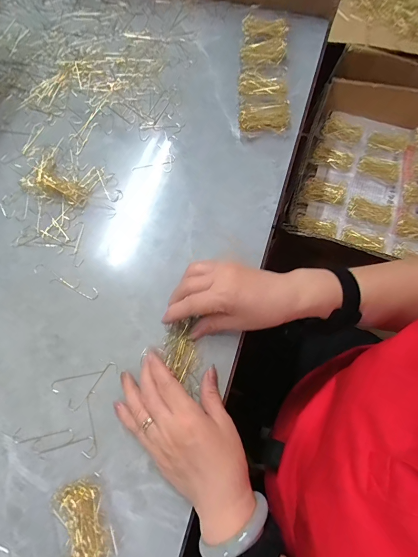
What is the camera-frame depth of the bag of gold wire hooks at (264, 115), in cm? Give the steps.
Edge pixels: (238, 119), (290, 116)
True size parallel to the image plane ≈ 7.3 cm
Apparent size = sqrt((290 - 238)^2 + (119 - 116)^2) = 52 px
Focal length ≈ 320 px
Distance = focal length * true size / apparent size = 320 * 7.3 / 52 = 44.9 cm
